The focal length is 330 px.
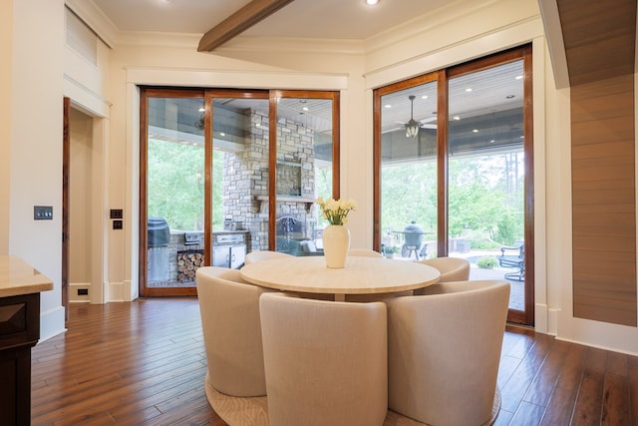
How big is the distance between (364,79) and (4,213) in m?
3.89

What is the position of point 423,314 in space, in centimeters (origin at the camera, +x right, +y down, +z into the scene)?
(50, 49, 157)

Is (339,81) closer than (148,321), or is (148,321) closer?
(148,321)

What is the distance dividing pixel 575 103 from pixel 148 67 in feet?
15.0

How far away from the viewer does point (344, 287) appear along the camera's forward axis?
5.38 feet

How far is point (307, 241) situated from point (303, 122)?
1.65 m

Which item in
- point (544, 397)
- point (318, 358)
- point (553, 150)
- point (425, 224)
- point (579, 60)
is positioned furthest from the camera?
point (425, 224)

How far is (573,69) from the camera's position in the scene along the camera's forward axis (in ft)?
8.25

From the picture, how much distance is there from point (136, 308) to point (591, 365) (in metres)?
4.18

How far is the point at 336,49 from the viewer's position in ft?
13.9

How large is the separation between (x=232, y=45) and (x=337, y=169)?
6.77ft

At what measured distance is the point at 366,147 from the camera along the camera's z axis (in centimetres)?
426

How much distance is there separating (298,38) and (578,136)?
10.5ft

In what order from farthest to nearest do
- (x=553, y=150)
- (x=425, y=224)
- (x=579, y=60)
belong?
1. (x=425, y=224)
2. (x=553, y=150)
3. (x=579, y=60)

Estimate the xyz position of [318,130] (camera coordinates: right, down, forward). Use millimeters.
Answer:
(-7, -1133, 4473)

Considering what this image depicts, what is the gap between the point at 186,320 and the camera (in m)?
3.28

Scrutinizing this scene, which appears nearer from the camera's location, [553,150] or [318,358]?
[318,358]

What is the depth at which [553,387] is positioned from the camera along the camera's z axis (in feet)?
6.54

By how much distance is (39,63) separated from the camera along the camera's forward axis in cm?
269

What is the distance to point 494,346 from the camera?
1.59 meters

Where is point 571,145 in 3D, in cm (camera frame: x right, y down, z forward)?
(211, -57, 273)

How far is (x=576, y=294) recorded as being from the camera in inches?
106

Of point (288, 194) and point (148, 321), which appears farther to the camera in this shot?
point (288, 194)
